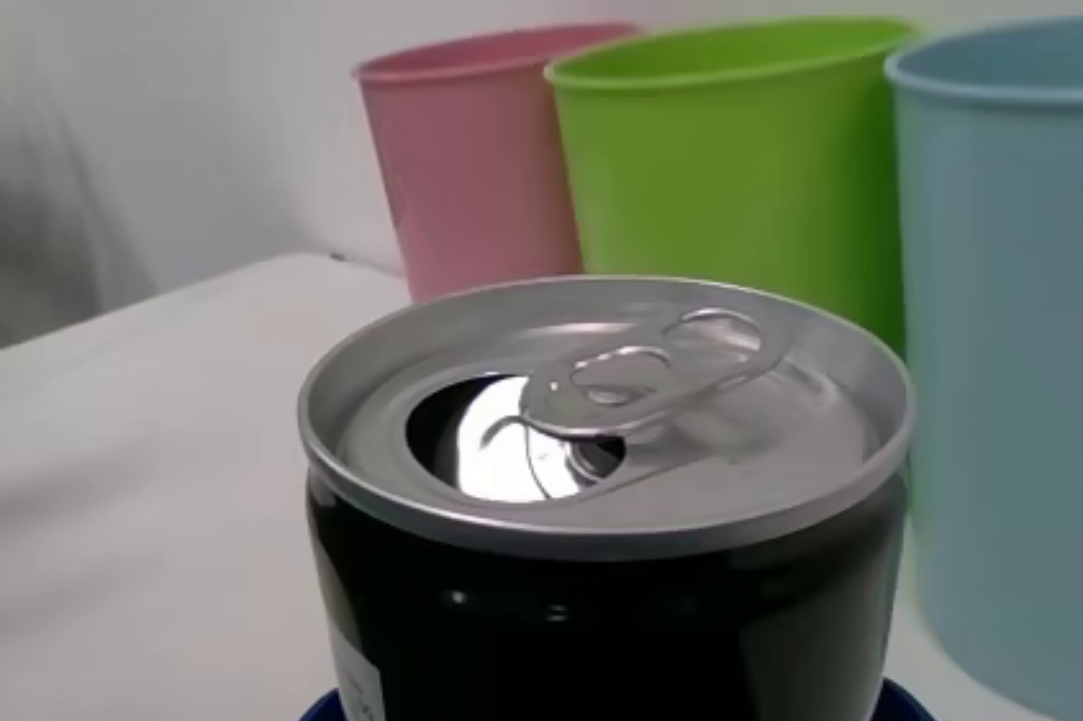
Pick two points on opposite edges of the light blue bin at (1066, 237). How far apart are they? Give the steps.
True span: about 26.0 cm
Edge pixels: (1059, 21), (1059, 717)
Apparent span = 717 - 21 = 696 px
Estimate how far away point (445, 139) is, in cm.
51.1
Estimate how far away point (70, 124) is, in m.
1.420
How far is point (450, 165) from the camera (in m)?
0.516
